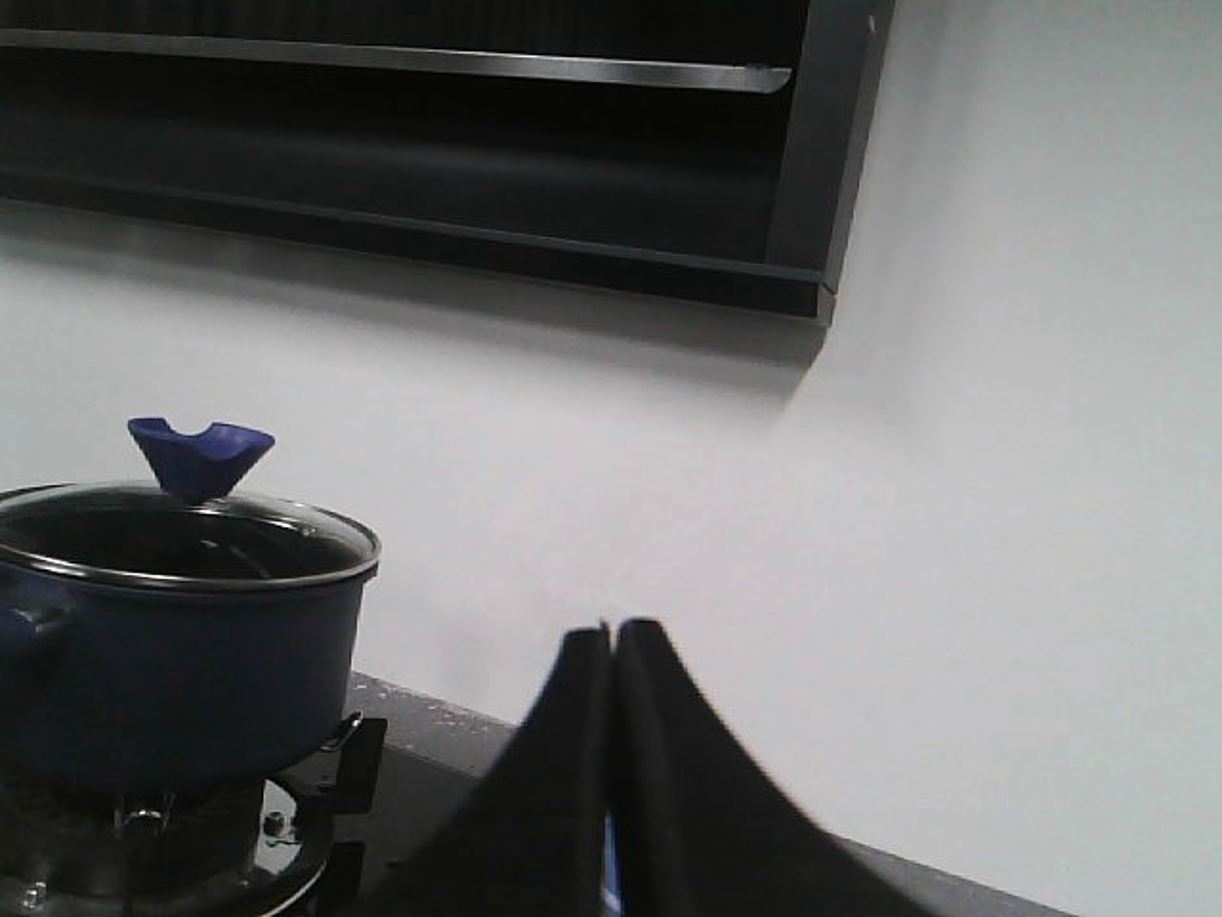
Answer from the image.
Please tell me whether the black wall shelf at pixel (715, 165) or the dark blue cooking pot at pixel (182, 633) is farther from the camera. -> the black wall shelf
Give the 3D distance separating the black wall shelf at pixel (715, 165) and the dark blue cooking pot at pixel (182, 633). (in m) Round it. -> approximately 0.40 m
